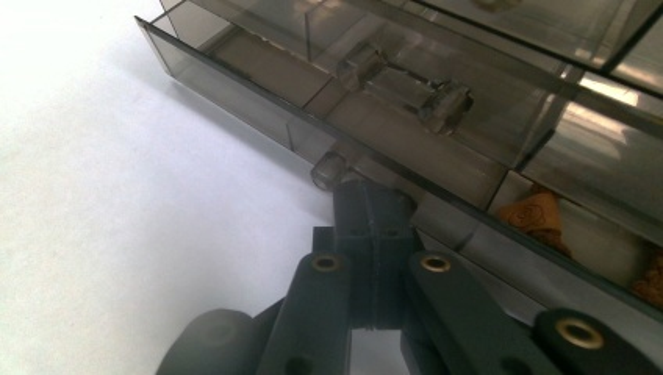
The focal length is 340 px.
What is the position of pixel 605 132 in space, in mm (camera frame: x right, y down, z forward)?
(57, -12, 70)

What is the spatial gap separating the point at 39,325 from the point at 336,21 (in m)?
0.136

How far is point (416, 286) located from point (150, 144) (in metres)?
0.129

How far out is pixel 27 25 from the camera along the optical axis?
0.186 metres

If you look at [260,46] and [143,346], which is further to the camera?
[260,46]

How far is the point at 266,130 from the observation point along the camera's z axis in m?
0.142

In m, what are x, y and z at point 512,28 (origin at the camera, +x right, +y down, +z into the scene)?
(0.036, -0.031, 0.066)

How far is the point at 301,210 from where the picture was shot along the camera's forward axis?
129 mm

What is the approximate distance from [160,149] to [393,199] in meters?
0.106

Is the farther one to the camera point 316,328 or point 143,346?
point 143,346

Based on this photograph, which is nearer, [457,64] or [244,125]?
[457,64]

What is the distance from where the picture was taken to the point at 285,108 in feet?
0.341

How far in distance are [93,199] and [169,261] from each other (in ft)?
0.147

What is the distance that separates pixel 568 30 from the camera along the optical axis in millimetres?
61

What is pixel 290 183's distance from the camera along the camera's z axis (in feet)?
0.441

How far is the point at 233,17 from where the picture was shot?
121 millimetres

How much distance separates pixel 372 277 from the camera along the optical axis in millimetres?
78

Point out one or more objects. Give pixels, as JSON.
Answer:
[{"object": "small clear knob", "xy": [329, 167]}]
